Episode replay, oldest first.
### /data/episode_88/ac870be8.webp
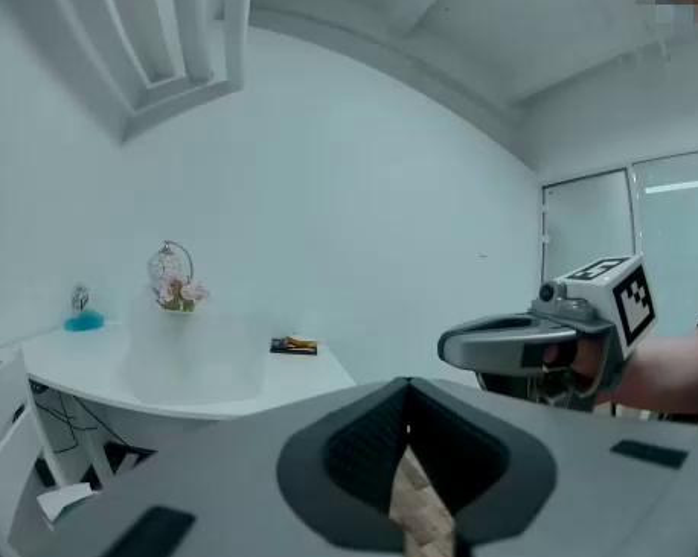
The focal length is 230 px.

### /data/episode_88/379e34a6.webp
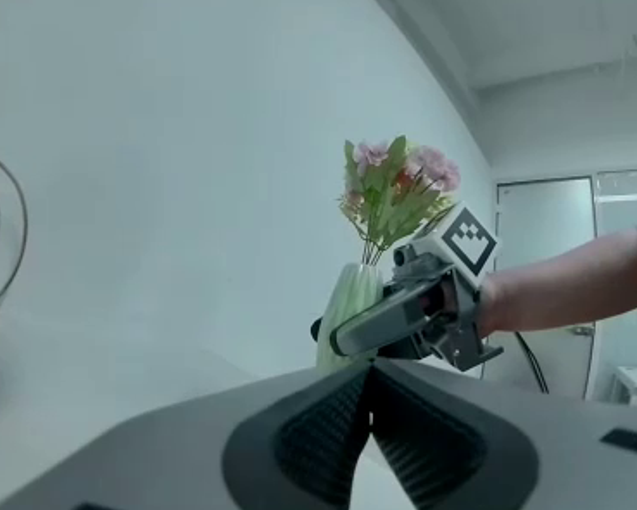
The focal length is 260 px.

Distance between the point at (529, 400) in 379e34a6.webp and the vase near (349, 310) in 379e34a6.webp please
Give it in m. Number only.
0.17
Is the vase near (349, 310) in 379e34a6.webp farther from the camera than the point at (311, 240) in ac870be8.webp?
No.
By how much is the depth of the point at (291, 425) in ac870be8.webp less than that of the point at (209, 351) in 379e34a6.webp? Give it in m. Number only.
0.57
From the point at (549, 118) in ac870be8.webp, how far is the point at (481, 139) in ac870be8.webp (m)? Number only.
1.28
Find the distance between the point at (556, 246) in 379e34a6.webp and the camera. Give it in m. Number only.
1.73
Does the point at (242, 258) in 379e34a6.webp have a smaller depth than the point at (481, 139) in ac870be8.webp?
Yes.
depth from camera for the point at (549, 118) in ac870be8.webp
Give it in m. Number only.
1.61
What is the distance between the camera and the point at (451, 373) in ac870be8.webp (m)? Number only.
1.49
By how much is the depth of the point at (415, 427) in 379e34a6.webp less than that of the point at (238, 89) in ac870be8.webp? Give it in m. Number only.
0.92
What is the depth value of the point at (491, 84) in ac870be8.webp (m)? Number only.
1.72
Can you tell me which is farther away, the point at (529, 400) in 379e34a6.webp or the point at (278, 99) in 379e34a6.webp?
point at (278, 99) in 379e34a6.webp
